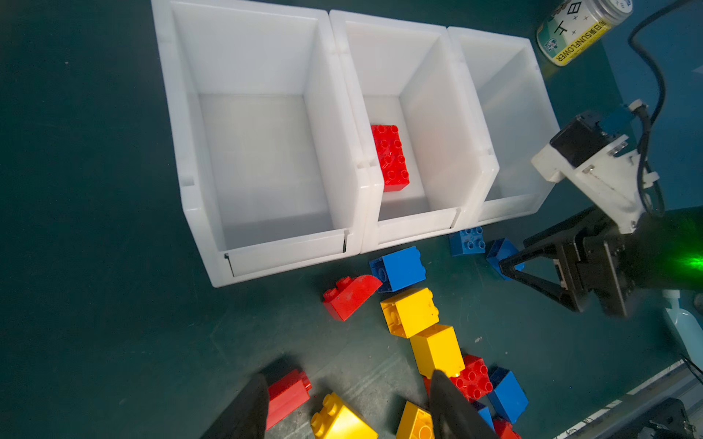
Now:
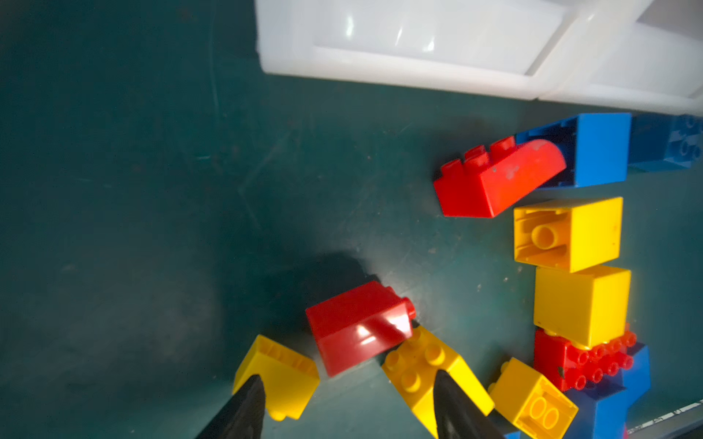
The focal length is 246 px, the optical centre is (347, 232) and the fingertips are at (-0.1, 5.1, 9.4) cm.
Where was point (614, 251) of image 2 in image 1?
[435, 318]
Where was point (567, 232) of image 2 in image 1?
[398, 315]
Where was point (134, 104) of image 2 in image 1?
[157, 309]
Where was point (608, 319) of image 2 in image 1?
[448, 360]
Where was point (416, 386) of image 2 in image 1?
[320, 431]
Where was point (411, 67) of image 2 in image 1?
[284, 268]
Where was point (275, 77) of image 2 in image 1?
[220, 287]
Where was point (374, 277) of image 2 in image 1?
[296, 367]
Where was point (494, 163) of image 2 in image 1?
[338, 293]
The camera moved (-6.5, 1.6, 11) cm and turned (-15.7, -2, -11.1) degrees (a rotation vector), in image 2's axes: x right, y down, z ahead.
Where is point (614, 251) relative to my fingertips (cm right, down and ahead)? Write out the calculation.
Same point in image 1: (435, 318)
Lens distortion: small
Corrected for the turn = (435, 318) rotated by (15.7, 2, 11.1) degrees = (428, 263)
Disparity in x = 428 − 614 = -186 px
Pixels from centre = 428 − 347 = 81 px
Depth = (focal length × move right − pixels from centre × move ahead) ÷ disparity = (246 × (-6.5) − 81 × 11) ÷ (-186) = (-1599 − 891) ÷ (-186) = -2490 ÷ (-186) = 13.4 cm
Right of the camera = (x − centre x) × depth ÷ focal length = (614 − 347) × 13.4 ÷ 246 = 14.5 cm
Down from the camera = (y − centre y) × depth ÷ focal length = (251 − 232) × 13.4 ÷ 246 = 1.0 cm
Offset = (right, down, depth) − fingertips = (14.5, 1.0, 13.4) − (-0.1, 5.1, 9.4) = (14.6, -4.1, 4.0) cm
Is that point where the fingertips would close? no
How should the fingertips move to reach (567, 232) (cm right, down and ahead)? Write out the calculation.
Same point in image 1: (398, 315)
Lens distortion: small
Corrected for the turn = (398, 315) rotated by (15.7, 2, 11.1) degrees = (394, 254)
Disparity in x = 394 − 567 = -173 px
Pixels from centre = 394 − 347 = 47 px
Depth = (focal length × move right − pixels from centre × move ahead) ÷ disparity = (246 × (-6.5) − 47 × 11) ÷ (-173) = (-1599 − 517) ÷ (-173) = -2116 ÷ (-173) = 12.2 cm
Right of the camera = (x − centre x) × depth ÷ focal length = (567 − 347) × 12.2 ÷ 246 = 10.9 cm
Down from the camera = (y − centre y) × depth ÷ focal length = (232 − 232) × 12.2 ÷ 246 = 0.0 cm
Offset = (right, down, depth) − fingertips = (10.9, 0.0, 12.2) − (-0.1, 5.1, 9.4) = (11.0, -5.1, 2.8) cm
Is that point where the fingertips would close? no
